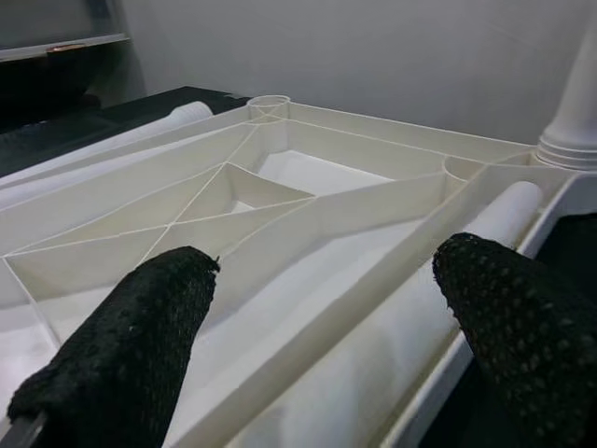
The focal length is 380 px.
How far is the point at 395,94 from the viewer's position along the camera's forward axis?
545 mm

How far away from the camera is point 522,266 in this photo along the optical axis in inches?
3.00

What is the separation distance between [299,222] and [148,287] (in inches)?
7.21

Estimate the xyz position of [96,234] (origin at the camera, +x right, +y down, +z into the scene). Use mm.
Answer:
(-145, 7, 269)

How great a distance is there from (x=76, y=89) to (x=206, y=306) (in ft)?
2.851

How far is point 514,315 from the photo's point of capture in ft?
0.235

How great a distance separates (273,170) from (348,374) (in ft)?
0.890

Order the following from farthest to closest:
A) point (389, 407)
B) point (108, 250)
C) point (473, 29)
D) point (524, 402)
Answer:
point (473, 29), point (108, 250), point (389, 407), point (524, 402)

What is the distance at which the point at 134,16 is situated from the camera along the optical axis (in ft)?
2.498

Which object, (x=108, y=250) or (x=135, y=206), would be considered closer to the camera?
(x=108, y=250)

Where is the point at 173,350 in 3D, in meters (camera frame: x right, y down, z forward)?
(-0.025, 0.024, 0.073)

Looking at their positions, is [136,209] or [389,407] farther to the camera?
[136,209]

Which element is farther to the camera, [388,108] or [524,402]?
[388,108]

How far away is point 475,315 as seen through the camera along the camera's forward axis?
85 millimetres

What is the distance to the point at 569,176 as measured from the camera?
0.259 m

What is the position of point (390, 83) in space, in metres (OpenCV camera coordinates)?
(0.124, -0.200, 0.542)

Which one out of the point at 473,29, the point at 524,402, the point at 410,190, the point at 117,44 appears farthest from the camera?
the point at 117,44

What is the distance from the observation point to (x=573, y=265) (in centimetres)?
23.1

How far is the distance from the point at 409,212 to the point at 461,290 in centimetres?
20.0

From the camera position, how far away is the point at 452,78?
498mm

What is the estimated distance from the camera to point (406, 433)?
0.420ft

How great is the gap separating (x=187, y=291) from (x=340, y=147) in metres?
0.325

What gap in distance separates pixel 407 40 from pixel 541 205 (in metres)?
0.339
